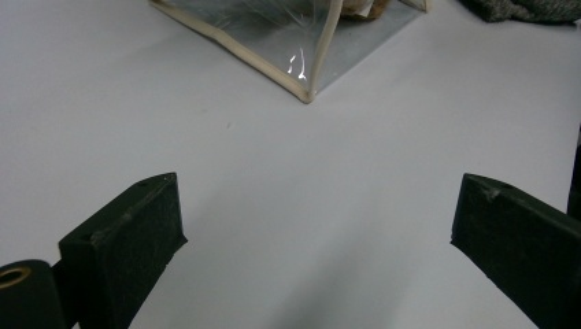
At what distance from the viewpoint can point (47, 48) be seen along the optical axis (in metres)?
0.244

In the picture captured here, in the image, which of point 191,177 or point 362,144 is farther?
point 362,144

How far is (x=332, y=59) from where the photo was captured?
0.285m

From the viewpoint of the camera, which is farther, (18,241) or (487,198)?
(18,241)

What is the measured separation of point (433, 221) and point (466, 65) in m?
0.203

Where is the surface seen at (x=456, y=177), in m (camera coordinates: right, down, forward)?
(0.125, 0.010, 0.222)

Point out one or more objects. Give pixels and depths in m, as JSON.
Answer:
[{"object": "table", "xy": [274, 170], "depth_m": 0.205}]

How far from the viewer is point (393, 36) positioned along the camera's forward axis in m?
0.324

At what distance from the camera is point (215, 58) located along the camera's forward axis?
264 mm

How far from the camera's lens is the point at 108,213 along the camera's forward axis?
0.227 feet

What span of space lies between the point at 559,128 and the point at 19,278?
1.217 feet

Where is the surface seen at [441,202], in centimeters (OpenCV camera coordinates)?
(10.6, 2.6, 20.7)

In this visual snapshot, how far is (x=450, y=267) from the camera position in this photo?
180 mm

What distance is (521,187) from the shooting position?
0.224 metres

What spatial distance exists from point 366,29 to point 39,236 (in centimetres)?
33.1

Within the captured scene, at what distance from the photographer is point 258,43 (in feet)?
0.931

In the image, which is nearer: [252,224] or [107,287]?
[107,287]

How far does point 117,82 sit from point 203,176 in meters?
0.113
